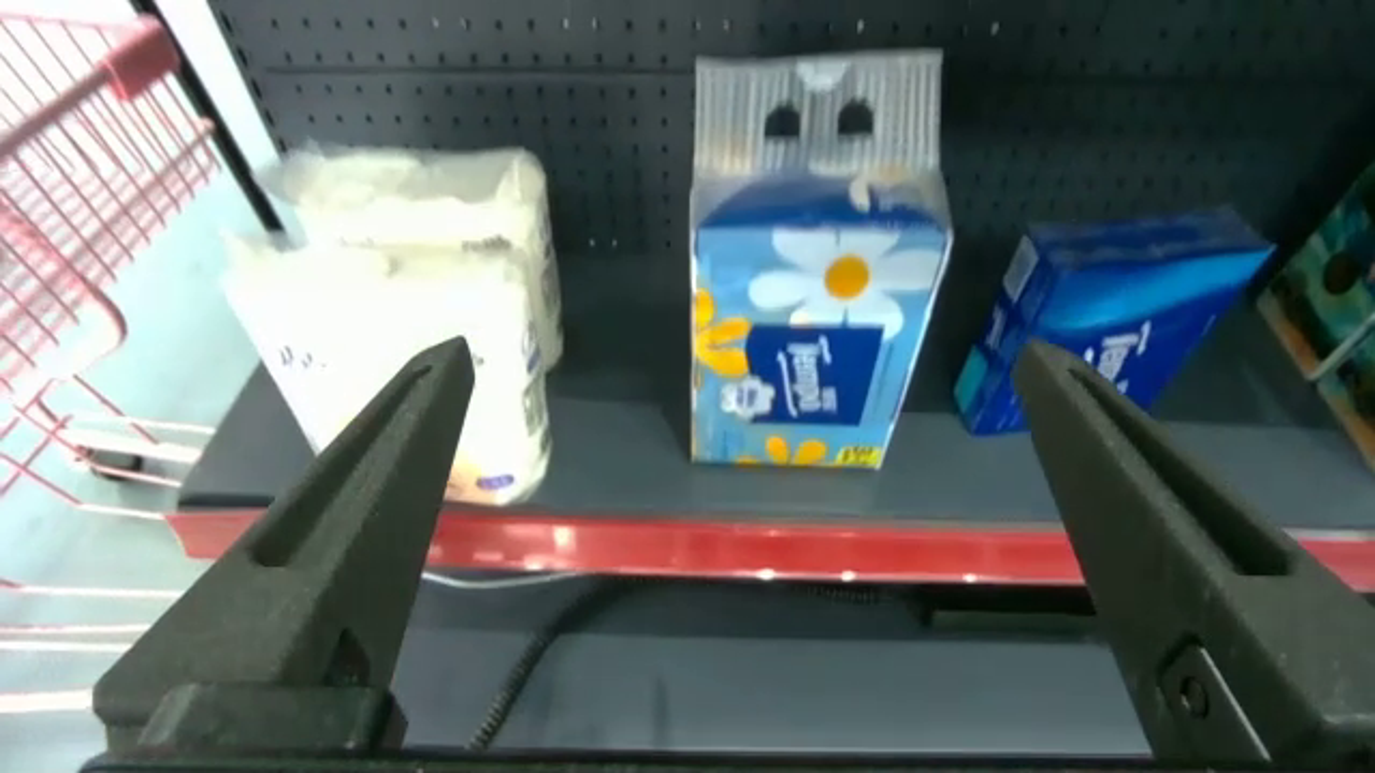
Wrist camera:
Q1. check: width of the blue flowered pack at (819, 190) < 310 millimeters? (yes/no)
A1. Yes.

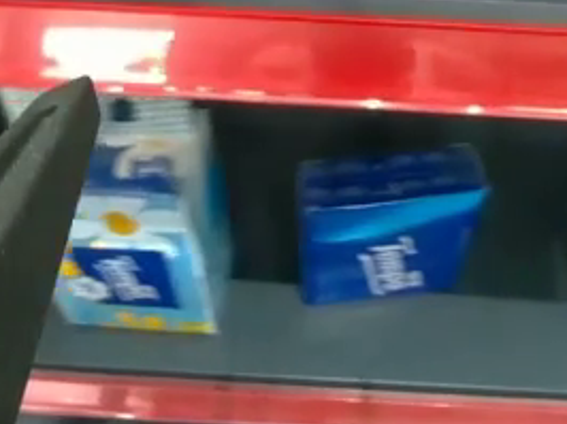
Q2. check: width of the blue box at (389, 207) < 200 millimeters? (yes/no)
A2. Yes.

